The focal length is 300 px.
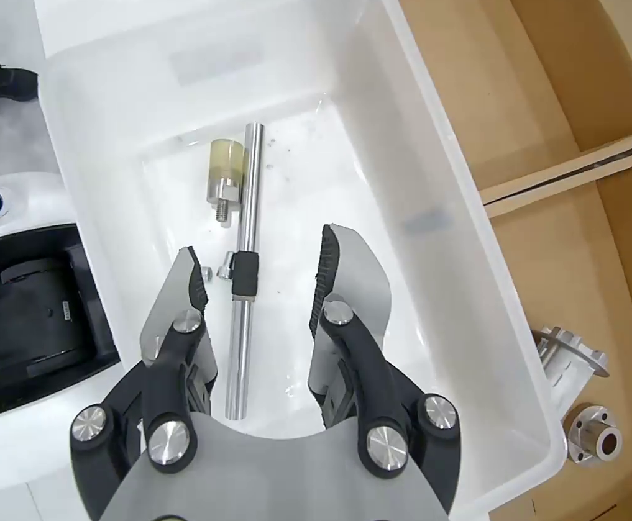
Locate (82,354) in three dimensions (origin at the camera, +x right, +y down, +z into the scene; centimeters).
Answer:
(-45.8, 18.6, 54.5)

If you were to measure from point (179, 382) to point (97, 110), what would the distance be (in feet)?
0.618

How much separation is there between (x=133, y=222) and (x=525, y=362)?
0.278 m

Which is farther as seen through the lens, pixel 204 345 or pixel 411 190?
pixel 411 190

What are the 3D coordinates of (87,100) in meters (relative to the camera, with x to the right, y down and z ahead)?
(-0.133, -0.092, 0.152)

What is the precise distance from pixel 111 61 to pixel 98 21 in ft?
0.475

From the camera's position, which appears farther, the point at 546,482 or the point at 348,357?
the point at 546,482

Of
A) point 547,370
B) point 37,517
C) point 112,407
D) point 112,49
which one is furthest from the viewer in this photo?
point 37,517

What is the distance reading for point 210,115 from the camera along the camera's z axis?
234 millimetres

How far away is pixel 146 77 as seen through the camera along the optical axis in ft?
0.536

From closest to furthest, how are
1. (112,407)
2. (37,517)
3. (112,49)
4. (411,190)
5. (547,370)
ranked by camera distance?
1. (112,407)
2. (112,49)
3. (411,190)
4. (547,370)
5. (37,517)

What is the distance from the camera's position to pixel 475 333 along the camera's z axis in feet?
0.659

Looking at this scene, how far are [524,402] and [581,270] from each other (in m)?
0.190

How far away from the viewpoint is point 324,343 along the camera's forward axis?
88 millimetres

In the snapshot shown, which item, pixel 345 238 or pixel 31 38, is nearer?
pixel 345 238

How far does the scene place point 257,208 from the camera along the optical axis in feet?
0.786

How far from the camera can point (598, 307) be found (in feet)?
0.957

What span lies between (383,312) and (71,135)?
17.3cm

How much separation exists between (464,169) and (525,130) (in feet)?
0.604

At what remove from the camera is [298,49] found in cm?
19.5

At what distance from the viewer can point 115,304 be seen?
13.3cm

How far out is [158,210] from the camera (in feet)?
0.747

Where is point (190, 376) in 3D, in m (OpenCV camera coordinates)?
(-0.033, 0.030, 0.075)
